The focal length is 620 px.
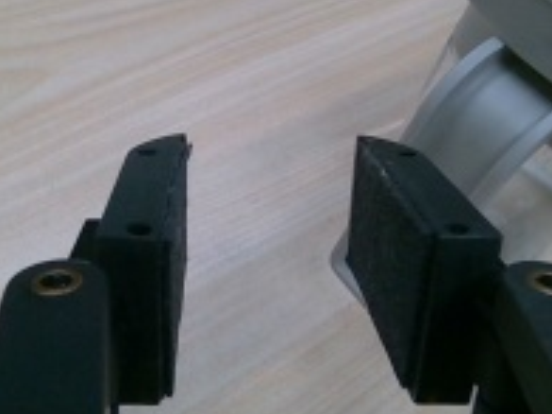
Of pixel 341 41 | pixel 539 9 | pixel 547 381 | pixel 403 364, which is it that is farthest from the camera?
pixel 341 41

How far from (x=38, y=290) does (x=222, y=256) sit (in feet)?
0.393

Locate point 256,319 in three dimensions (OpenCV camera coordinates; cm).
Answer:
(-0.6, 3.3, 18.1)

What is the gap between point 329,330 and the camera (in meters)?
0.184

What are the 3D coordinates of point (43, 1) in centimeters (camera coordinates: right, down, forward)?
(-9.5, -8.4, 24.3)

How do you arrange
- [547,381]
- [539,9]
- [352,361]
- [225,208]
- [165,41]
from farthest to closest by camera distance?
[165,41], [225,208], [352,361], [539,9], [547,381]

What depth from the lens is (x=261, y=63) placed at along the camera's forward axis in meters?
0.248

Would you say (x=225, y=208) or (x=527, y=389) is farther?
(x=225, y=208)

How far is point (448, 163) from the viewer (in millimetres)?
132

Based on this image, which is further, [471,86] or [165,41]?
[165,41]

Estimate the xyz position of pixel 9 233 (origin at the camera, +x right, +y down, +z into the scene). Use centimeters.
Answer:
(-8.0, 0.8, 17.8)

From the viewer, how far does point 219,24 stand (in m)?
0.258

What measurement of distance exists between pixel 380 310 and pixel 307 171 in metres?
0.121

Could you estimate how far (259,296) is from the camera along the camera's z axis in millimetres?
185

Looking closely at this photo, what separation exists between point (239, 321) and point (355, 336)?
3.5 cm

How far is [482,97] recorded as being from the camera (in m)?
0.127

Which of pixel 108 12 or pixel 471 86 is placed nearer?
pixel 471 86

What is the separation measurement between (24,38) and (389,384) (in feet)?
0.590

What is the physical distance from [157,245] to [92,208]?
0.391 feet

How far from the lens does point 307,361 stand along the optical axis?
176mm

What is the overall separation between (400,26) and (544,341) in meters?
0.239

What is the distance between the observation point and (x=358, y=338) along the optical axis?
184mm

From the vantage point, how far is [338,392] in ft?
0.568
